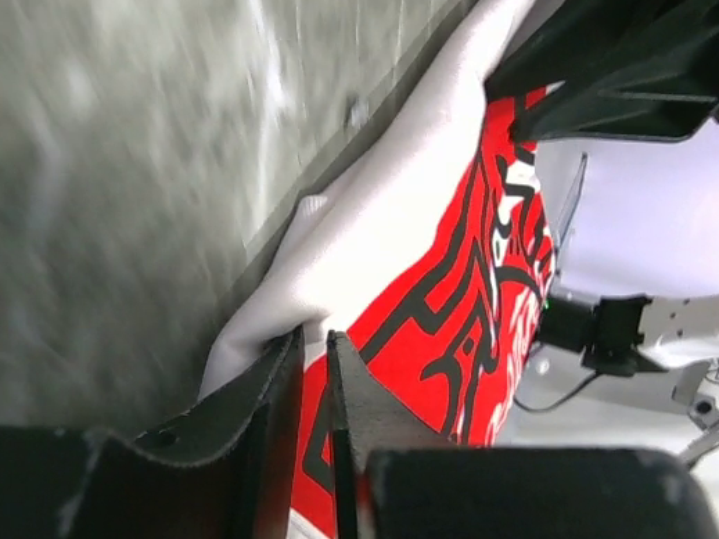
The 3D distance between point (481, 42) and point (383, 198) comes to nine centimetres.
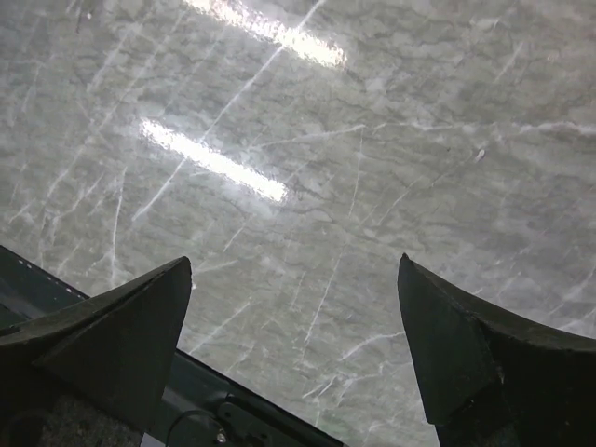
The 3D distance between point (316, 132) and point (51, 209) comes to twenty-eight centimetres.
